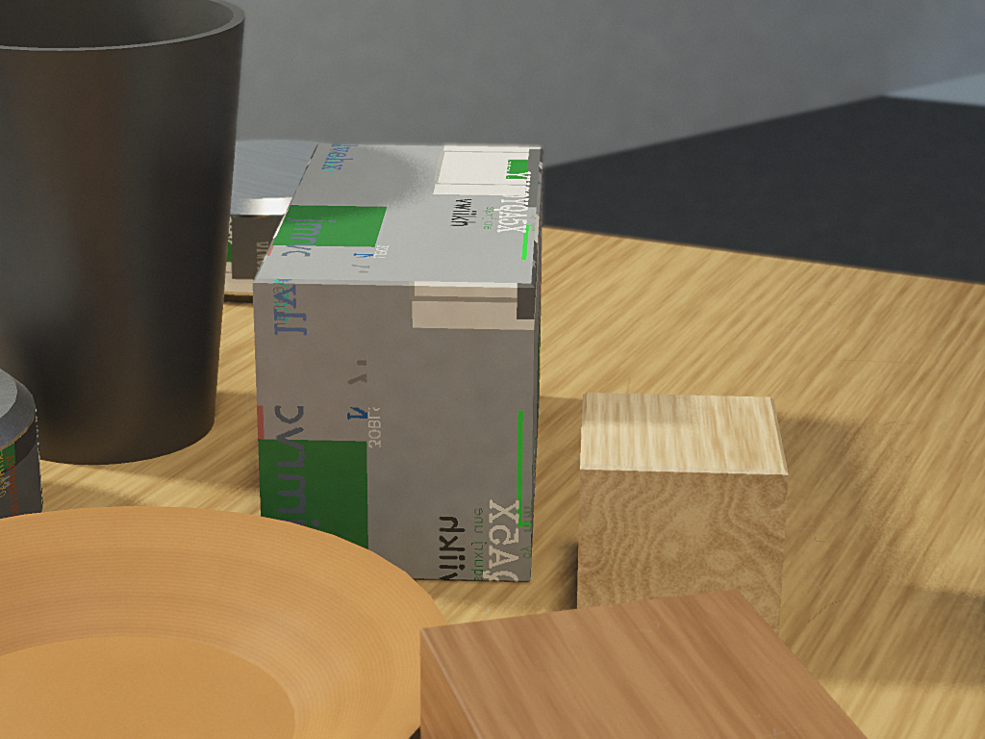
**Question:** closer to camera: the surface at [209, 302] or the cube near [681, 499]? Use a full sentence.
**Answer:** Of the surface at [209, 302] and the cube near [681, 499], the lower depth value goes to the cube near [681, 499].

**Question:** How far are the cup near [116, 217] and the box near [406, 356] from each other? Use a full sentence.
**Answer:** The segment joining the cup near [116, 217] and the box near [406, 356] has a length of 9.9 cm.

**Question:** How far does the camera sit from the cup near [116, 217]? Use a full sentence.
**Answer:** The cup near [116, 217] lies at roughly 53.1 cm from the camera.

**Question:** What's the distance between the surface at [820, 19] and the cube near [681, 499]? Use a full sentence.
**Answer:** The distance from the surface at [820, 19] to the cube near [681, 499] is 454.9 cm.

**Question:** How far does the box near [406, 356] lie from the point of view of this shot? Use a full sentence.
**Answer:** From the viewpoint of this photo, the box near [406, 356] is 47.7 cm away.

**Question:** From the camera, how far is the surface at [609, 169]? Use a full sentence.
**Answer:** The distance between the lens and the surface at [609, 169] is 442.0 cm.

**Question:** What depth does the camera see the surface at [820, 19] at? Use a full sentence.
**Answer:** As far as I can tell, the surface at [820, 19] is 486.6 cm from the camera.

